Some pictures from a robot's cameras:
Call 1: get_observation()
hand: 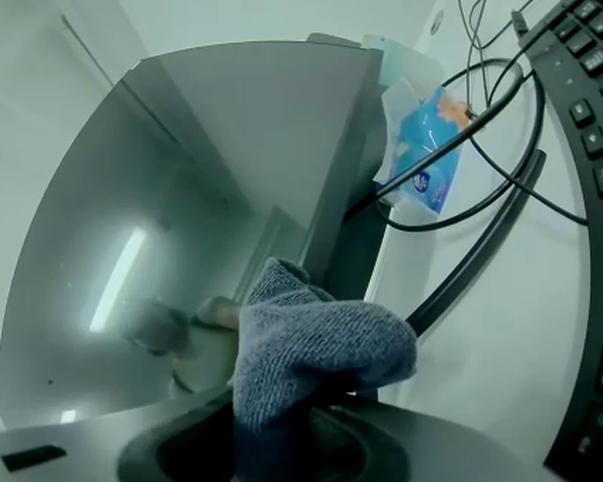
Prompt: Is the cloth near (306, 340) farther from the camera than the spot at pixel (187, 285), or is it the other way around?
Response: The spot at pixel (187, 285).

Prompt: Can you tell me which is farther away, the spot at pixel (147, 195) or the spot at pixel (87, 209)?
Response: The spot at pixel (147, 195).

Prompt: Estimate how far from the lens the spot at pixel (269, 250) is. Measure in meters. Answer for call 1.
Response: About 2.86 m.

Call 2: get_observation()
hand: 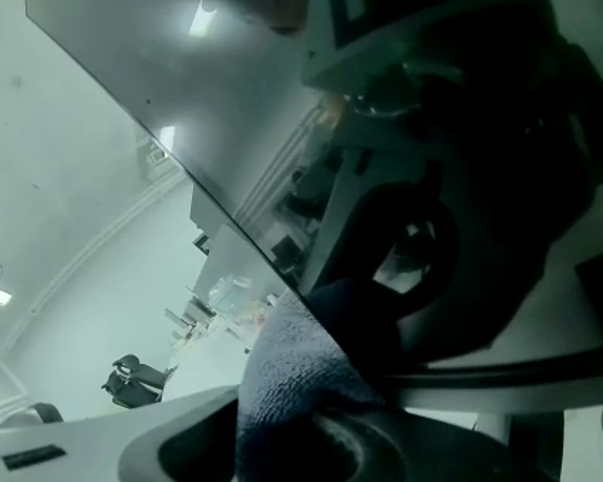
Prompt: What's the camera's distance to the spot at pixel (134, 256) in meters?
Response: About 2.92 m.

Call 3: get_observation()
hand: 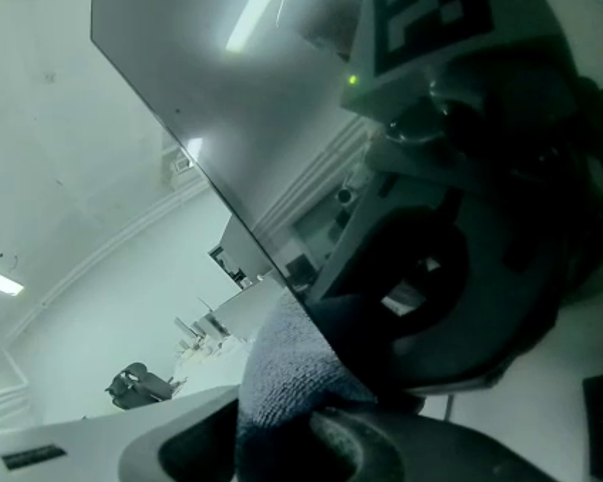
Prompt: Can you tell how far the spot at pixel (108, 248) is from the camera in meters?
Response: About 2.60 m.

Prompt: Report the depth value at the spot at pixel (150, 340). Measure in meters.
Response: About 2.56 m.

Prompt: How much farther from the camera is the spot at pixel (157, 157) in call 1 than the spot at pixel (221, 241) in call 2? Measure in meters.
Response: 2.35 m.

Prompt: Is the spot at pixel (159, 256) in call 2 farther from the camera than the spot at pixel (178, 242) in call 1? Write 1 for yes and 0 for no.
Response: 1

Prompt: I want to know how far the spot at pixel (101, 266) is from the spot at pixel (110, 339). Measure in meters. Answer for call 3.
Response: About 1.21 m.

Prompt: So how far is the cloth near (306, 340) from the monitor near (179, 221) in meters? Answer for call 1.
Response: About 3.14 m.

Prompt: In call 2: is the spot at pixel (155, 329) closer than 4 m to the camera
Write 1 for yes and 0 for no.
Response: 1

